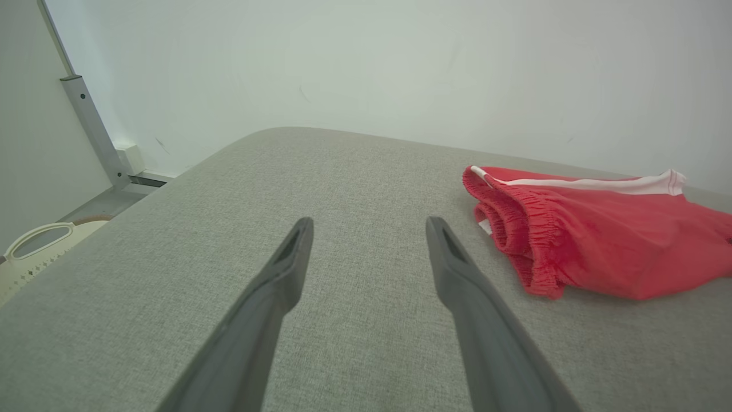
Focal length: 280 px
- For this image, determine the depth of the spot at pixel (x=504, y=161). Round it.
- About 40 cm
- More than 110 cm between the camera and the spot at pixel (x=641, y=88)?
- No
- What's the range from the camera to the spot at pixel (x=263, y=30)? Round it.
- About 56 cm
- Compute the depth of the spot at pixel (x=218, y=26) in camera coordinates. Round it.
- About 57 cm
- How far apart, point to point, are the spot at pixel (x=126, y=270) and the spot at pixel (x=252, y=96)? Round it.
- About 54 cm
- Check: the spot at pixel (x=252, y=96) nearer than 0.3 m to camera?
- No
